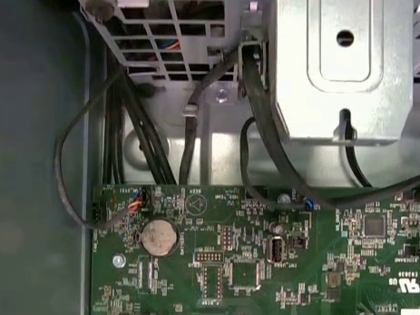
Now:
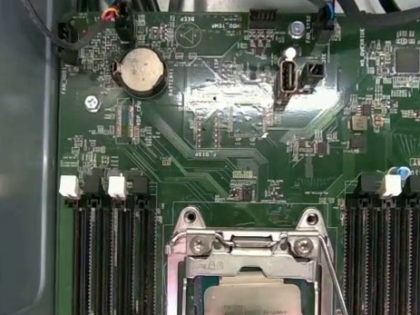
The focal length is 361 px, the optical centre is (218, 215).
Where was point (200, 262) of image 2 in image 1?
out of view
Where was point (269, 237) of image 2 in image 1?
out of view
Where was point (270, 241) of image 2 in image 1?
out of view
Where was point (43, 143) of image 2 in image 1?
[79, 298]
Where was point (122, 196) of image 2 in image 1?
out of view
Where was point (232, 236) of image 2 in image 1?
out of view
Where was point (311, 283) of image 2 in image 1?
out of view
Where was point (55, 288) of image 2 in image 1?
out of view
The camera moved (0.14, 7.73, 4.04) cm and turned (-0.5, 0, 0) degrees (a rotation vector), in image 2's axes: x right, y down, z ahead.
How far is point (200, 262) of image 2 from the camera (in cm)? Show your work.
Match in image 1: out of view, so can't triangulate
Depth ~ 16.2 cm
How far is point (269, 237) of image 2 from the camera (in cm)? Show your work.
Match in image 1: out of view, so can't triangulate
Depth ~ 16.2 cm
